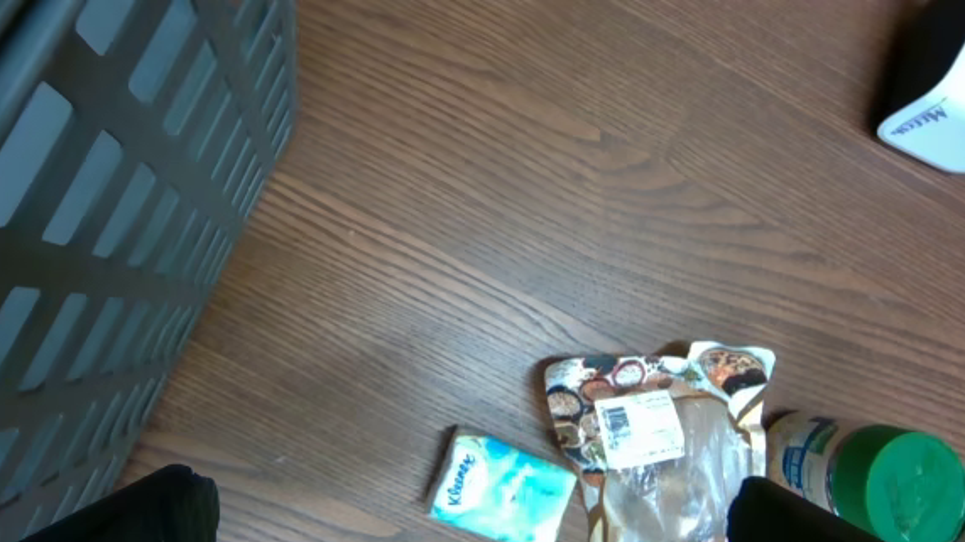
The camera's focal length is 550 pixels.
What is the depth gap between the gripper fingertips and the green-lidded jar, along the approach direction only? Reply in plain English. That'd be 15.0 centimeters.
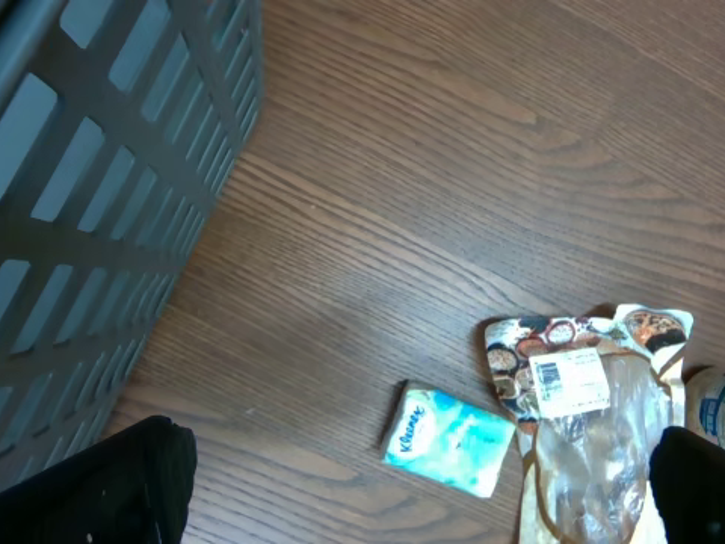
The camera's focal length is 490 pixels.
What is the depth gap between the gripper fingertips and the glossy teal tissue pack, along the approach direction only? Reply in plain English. That'd be 16.1 centimeters.
